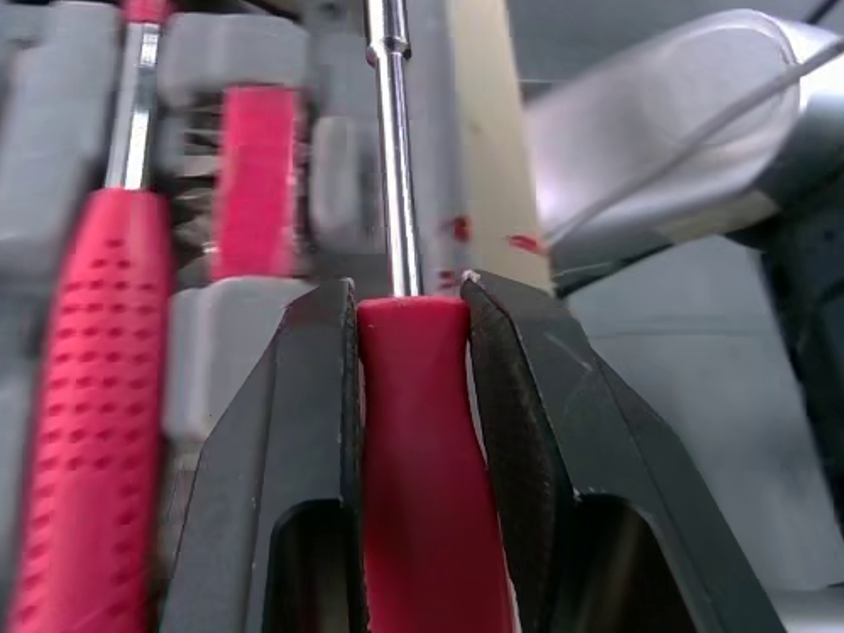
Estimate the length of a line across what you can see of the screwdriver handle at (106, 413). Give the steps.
True size ~ 2.2 cm
Edge pixels: (40, 407), (159, 419)
Size in pixels = sqrt((159 - 40)**2 + (419 - 407)**2) = 120 px
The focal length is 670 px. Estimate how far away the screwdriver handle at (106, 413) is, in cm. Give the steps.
Depth = focal length * true size / size in pixels = 670 * 2.2 / 120 = 12.3 cm
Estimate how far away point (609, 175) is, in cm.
29.3
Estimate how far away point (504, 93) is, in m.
0.18
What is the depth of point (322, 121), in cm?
15.4
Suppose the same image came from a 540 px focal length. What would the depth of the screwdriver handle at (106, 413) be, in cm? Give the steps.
Depth = focal length * true size / size in pixels = 540 * 2.2 / 120 = 9.9 cm
